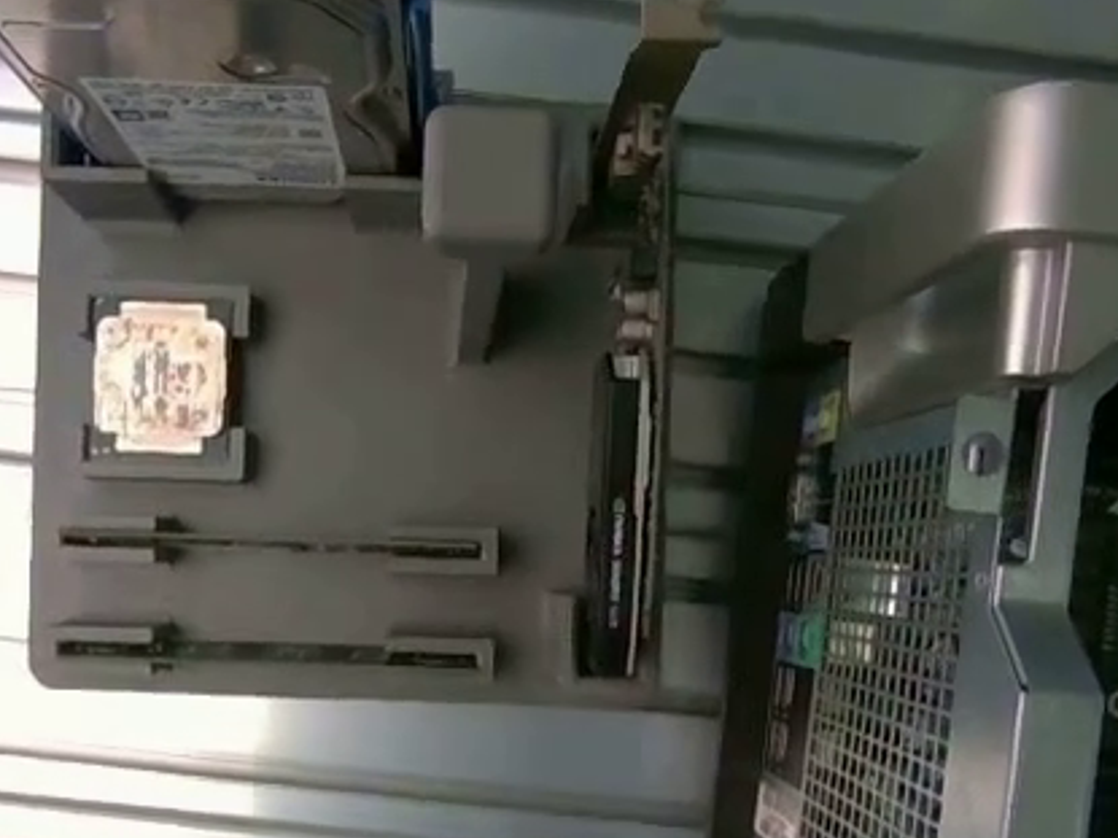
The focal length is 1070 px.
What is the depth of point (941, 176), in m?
0.23
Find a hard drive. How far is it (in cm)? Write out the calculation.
Location: (214, 68)
Opposite edges: (3, 59), (412, 80)
Span in the image = √((412 - 3)² + (80 - 59)²) = 410 px
True span ≈ 10.0 cm
Depth = focal length · true span / span in the image = 1070 · 10.0 / 410 = 26.1 cm
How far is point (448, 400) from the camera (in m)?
0.36
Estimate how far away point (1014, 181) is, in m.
0.21
